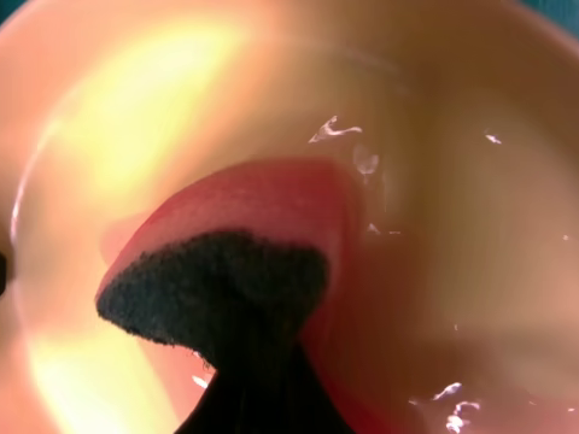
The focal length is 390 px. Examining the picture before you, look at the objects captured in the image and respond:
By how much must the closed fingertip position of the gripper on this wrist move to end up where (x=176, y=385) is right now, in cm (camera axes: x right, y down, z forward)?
(-2.7, 1.5, 1.8)

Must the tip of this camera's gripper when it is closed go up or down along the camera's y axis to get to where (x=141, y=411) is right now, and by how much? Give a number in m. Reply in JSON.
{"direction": "down", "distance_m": 0.025}

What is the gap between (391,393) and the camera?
10.1 cm

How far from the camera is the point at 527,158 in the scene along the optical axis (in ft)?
0.28

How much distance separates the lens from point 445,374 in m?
0.10

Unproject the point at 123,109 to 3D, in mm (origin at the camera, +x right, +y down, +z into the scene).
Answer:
(-43, -28, 98)

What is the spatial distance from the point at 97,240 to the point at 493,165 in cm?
10.4

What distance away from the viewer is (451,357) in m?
0.10

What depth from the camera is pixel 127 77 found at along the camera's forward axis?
3.74 inches

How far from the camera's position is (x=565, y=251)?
3.48 inches

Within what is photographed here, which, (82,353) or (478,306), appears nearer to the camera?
(478,306)

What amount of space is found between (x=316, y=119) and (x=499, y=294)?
0.06m

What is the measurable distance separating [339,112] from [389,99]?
0.01 m

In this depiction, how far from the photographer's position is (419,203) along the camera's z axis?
92mm

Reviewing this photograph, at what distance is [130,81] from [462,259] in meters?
0.09

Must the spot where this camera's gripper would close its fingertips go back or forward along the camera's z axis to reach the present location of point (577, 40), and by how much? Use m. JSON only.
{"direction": "back", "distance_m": 0.023}

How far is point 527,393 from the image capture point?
3.71 inches

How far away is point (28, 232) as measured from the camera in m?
0.11

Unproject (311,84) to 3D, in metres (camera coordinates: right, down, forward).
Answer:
(0.005, -0.031, 0.091)

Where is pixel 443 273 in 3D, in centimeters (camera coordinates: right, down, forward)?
(3.6, 1.3, 9.4)

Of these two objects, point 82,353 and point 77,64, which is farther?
point 82,353

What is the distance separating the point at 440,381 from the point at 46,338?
0.12m

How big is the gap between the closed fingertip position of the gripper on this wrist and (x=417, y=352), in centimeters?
3.8

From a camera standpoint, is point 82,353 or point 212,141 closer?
point 212,141

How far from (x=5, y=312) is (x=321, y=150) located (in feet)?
0.37
